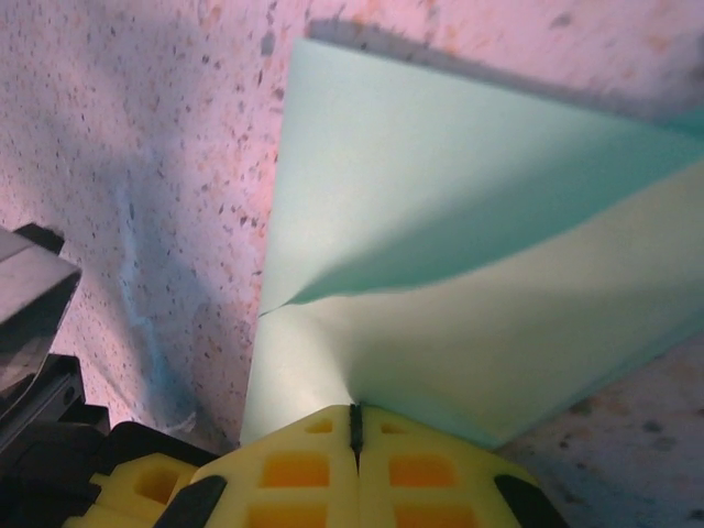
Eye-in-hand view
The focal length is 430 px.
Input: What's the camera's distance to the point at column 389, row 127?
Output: Approximately 0.073 meters
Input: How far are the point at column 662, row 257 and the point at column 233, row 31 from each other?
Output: Approximately 0.090 meters
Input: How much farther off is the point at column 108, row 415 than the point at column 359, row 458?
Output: Approximately 0.090 meters
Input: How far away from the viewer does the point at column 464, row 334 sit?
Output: Approximately 0.073 meters
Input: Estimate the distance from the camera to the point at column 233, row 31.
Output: Approximately 0.092 meters
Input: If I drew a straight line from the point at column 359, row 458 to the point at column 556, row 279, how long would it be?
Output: Approximately 0.040 meters
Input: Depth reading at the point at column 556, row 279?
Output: Approximately 0.061 meters
